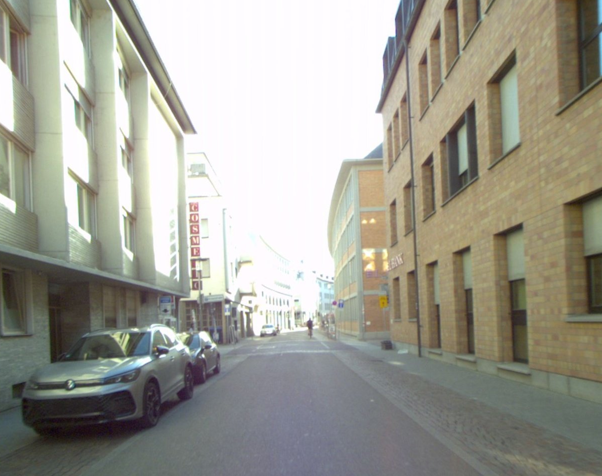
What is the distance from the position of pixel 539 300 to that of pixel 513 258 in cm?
200

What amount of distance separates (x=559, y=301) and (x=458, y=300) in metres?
5.75

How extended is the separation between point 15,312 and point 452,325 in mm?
12121

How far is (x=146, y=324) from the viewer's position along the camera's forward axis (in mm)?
17707

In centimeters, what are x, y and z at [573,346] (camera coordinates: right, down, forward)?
(480, 194, 800)

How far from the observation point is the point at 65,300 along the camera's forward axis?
1327 centimetres

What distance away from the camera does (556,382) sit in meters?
8.40

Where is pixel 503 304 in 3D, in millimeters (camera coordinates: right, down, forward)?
(4971, 1674, 11279)

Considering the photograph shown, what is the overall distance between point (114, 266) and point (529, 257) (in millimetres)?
11400

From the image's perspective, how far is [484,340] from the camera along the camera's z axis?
11.9 metres

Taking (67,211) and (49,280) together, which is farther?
(67,211)

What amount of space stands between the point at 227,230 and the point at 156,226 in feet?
56.1

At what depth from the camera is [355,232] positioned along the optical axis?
1425 inches

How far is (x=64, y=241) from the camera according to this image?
1063 cm

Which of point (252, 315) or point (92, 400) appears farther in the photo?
point (252, 315)

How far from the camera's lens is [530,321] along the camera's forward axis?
951 cm

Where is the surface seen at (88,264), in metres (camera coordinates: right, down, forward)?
(-6.02, 0.79, 12.80)

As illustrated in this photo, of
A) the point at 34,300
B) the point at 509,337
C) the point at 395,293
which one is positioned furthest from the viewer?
the point at 395,293

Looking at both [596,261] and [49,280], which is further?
[49,280]

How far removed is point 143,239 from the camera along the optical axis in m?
17.8

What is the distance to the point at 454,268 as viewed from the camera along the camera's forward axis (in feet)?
47.3

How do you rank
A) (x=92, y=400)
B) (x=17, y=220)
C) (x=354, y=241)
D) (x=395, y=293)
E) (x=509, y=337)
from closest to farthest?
1. (x=92, y=400)
2. (x=17, y=220)
3. (x=509, y=337)
4. (x=395, y=293)
5. (x=354, y=241)

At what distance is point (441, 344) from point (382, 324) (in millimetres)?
19997
